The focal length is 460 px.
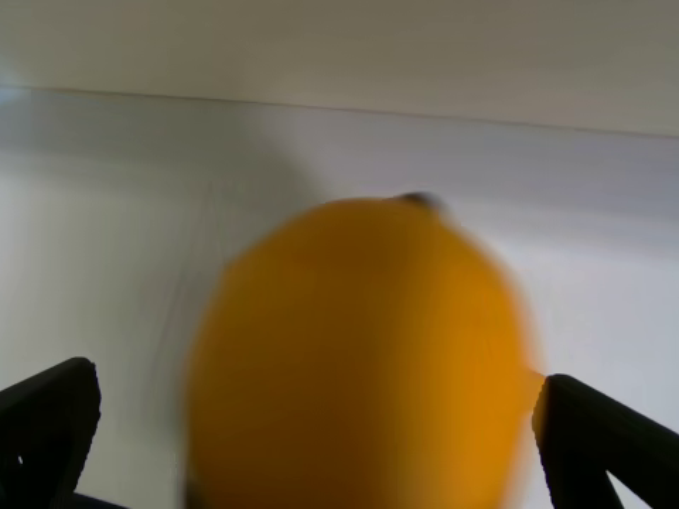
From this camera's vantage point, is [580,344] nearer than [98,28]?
Yes

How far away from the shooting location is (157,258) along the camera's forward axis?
0.690 feet

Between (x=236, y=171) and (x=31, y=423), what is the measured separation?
16.9 centimetres

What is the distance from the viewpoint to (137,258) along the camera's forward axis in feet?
0.692

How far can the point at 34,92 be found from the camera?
25.6cm

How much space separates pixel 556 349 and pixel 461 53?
124mm

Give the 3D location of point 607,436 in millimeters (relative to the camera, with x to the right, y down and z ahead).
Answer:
(44, 30, 80)

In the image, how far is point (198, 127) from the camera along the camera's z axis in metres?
0.238

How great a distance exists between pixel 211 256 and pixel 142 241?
0.037 m

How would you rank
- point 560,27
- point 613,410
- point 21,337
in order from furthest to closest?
1. point 21,337
2. point 560,27
3. point 613,410

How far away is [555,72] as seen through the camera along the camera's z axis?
7.67 inches

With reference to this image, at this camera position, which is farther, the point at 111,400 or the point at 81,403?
the point at 111,400

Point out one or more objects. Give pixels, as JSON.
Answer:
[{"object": "orange plush toy", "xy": [367, 355]}]

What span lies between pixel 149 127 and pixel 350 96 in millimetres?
110

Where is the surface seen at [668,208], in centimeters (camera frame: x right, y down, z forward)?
(13.7, -1.9, 20.5)

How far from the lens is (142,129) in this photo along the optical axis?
240 millimetres

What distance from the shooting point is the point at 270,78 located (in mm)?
223

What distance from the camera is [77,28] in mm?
210
